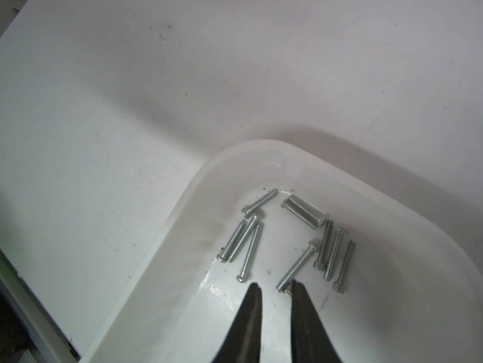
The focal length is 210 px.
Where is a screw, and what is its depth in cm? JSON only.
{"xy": [312, 248], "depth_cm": 16.1}
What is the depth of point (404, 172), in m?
0.164
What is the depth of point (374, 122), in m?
0.178
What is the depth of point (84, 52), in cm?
27.9
